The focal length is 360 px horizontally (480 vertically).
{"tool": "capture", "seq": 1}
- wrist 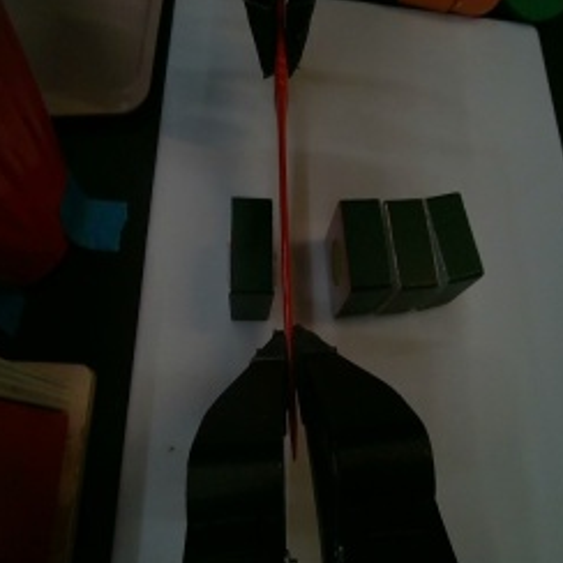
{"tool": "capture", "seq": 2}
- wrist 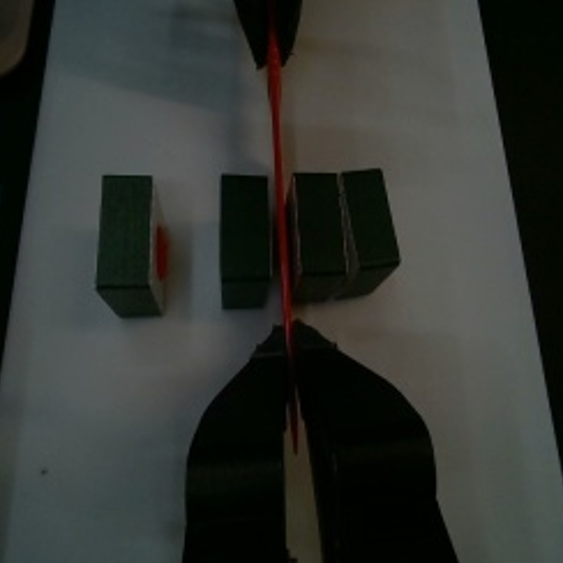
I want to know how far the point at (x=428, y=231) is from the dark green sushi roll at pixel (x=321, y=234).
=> 81 mm
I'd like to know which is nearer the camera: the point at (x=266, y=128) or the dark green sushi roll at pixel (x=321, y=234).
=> the dark green sushi roll at pixel (x=321, y=234)
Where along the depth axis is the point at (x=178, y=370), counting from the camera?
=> 156 mm
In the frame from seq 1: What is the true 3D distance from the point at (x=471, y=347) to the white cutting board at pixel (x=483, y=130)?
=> 114 mm
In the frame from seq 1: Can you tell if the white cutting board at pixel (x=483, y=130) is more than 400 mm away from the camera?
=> no
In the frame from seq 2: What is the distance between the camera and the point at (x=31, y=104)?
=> 183 mm
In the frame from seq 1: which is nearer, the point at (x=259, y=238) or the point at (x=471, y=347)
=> the point at (x=259, y=238)
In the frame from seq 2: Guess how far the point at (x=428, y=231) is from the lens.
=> 191 mm
